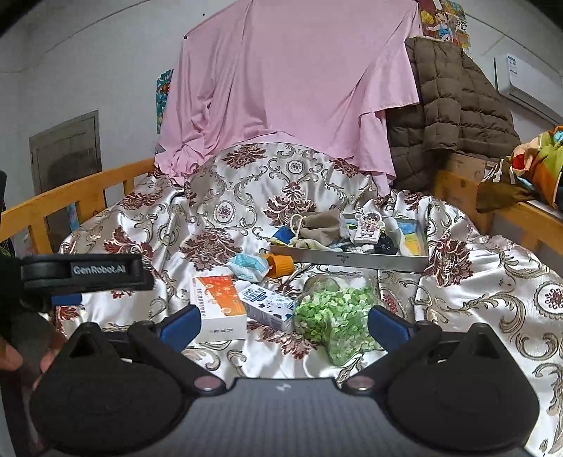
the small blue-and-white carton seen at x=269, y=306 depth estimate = 406 mm
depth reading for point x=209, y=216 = 736 mm
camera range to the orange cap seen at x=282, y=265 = 509 mm
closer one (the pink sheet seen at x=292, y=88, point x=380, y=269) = Point x=380, y=269
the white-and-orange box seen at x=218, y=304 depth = 365 mm
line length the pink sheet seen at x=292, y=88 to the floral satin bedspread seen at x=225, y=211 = 760 mm
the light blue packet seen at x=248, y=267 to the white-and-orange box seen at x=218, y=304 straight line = 145 mm
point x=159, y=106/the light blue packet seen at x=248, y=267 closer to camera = The light blue packet seen at x=248, y=267
